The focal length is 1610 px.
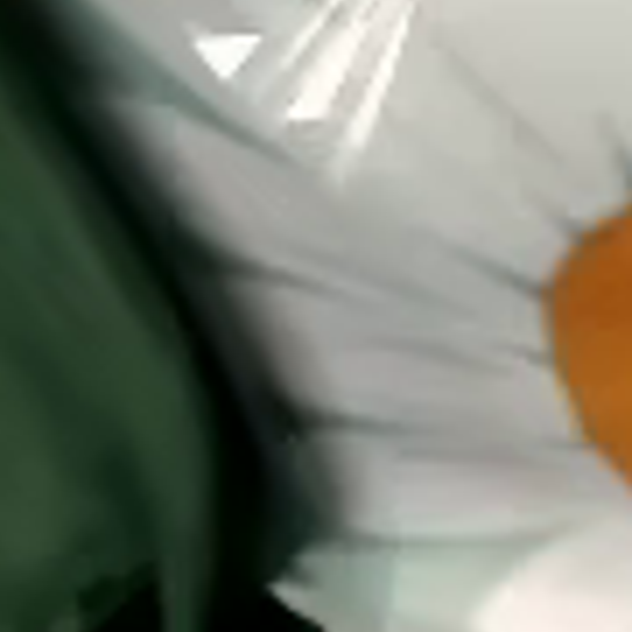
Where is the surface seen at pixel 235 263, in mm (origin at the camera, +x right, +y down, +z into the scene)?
(-7, -5, 149)

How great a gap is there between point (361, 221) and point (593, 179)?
2.3cm

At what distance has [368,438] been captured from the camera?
163mm

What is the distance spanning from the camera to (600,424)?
5.63 inches

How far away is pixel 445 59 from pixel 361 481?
6.6 centimetres

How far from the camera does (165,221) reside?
149 mm

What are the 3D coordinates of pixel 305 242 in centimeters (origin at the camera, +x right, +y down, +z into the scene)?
(-0.1, -0.6, 14.2)

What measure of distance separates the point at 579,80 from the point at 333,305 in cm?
4.2

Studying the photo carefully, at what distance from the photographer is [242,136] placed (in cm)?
13.4

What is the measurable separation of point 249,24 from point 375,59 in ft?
0.034

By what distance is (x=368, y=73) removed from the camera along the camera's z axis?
12.1 cm

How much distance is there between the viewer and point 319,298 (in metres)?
0.147

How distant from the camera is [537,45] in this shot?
0.364 ft

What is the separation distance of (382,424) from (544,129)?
0.166 feet

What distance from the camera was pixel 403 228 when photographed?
0.134 metres

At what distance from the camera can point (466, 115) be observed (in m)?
0.119

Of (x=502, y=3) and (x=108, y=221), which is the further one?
(x=108, y=221)

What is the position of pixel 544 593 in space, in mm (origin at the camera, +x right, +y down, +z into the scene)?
(24, 29, 172)

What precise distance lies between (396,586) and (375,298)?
55mm
